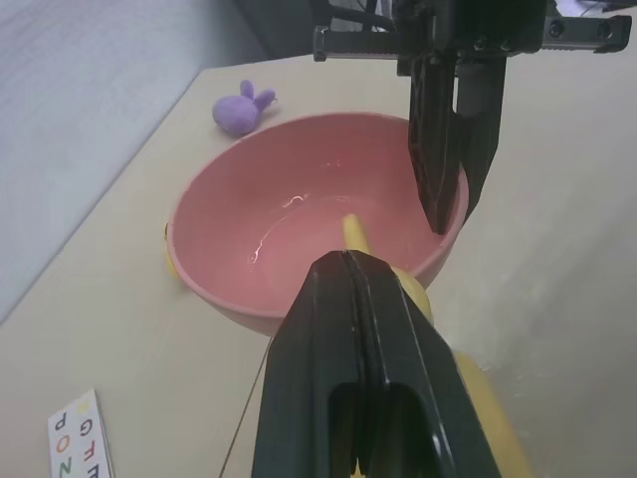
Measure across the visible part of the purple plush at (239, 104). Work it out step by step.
Real size: about 6.0 cm
Opposite edges: (226, 96), (260, 118)
Size in the image = sqrt((260 - 226)^2 + (118 - 96)^2) = 40 px
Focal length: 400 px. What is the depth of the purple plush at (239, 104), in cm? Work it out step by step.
Distance from the camera = focal length * real size / size in the image = 400 * 6.0 / 40 = 60.0 cm
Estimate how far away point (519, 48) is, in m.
0.13
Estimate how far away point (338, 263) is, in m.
0.08
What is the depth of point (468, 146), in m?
0.16
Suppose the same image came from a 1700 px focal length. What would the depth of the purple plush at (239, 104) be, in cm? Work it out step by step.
Distance from the camera = focal length * real size / size in the image = 1700 * 6.0 / 40 = 255.0 cm
